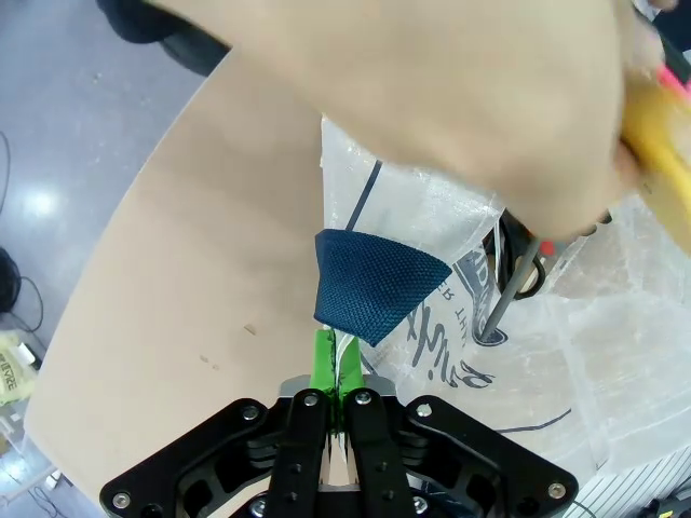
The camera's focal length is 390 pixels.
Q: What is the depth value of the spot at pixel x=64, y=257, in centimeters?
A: about 132.5cm
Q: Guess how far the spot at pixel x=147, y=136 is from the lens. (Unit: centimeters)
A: about 127.7cm
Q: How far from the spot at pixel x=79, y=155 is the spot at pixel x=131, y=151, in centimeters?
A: about 27.6cm
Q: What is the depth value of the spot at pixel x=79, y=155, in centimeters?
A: about 129.4cm
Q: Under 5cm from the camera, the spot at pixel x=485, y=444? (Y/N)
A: N
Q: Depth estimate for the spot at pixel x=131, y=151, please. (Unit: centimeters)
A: about 128.3cm
